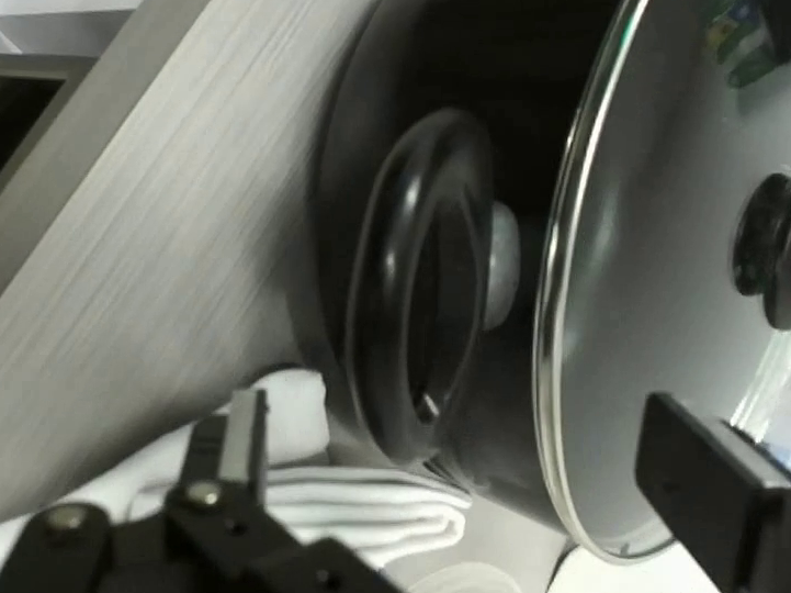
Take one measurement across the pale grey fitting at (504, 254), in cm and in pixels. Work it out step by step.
Real span ≈ 3.3 cm
Endpoints: (499, 324), (508, 208)
Span in pixels = √((508 - 499)² + (324 - 208)²) = 116 px
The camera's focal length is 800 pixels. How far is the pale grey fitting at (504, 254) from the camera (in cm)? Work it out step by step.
Distance from the camera = focal length × real span / span in pixels = 800 × 3.3 / 116 = 22.8 cm
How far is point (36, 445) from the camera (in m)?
0.243
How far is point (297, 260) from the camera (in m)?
0.298
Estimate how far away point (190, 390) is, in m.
0.278
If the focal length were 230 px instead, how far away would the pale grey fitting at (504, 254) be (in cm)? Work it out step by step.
Distance from the camera = focal length × real span / span in pixels = 230 × 3.3 / 116 = 6.5 cm
